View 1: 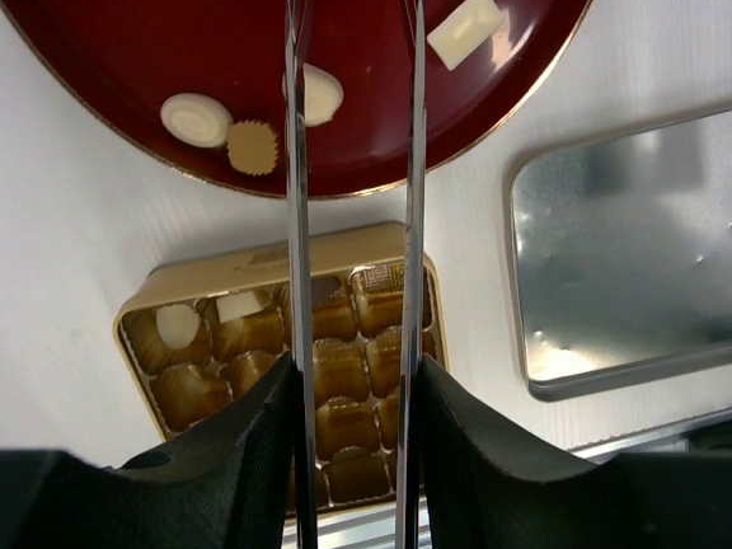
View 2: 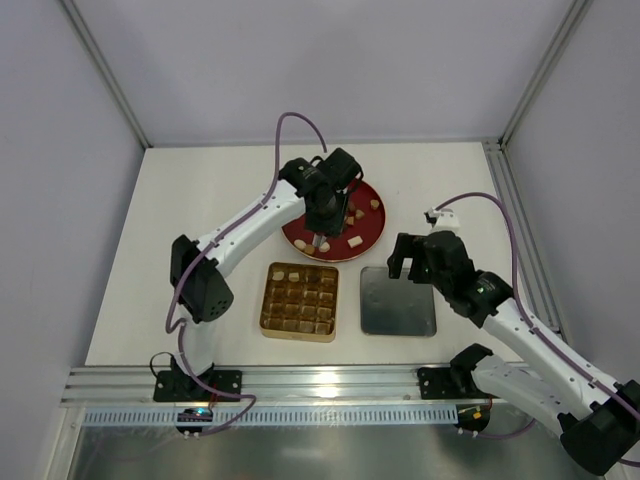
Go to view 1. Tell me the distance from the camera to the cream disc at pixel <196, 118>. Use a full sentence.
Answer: The camera's distance to the cream disc at pixel <196, 118> comes out to 26.4 cm.
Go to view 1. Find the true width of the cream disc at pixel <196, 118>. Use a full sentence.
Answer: From the image, the width of the cream disc at pixel <196, 118> is estimated at 3.5 cm.
